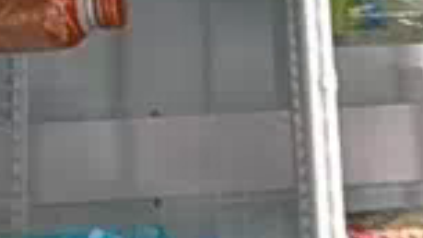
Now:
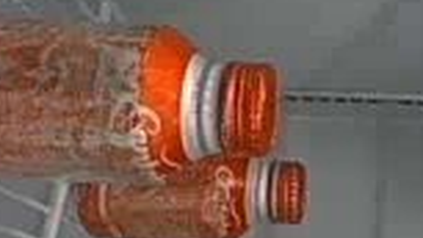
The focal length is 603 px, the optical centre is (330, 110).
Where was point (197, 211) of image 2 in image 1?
[42, 23]
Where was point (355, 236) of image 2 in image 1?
[188, 45]
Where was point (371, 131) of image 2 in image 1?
out of view
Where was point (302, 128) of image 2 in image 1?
out of view
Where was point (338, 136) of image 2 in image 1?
out of view
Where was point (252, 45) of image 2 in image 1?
out of view
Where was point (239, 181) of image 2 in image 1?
out of view
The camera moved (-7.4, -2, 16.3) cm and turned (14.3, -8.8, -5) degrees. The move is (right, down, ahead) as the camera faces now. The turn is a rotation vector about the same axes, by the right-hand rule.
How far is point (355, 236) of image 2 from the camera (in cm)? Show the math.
In image 1: (188, 45)
Lens distortion: small
With the camera's turn undone = (188, 45) rotated by (-14.3, 8.8, 5) degrees = (283, 188)
Shift in x = 283 − 355 = -72 px
Pixels from centre = 283 − 330 = -47 px
Depth = (focal length × move right − pixels from centre × move ahead) ÷ shift = (603 × (-7.4) − (-47) × 16.3) ÷ (-72) = (-4462.2 − (-766.1)) ÷ (-72) = -3696.1 ÷ (-72) = 51.3 cm
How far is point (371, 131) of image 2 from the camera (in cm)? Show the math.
In image 1: out of view, so can't triangulate
Depth ≈ 54.1 cm
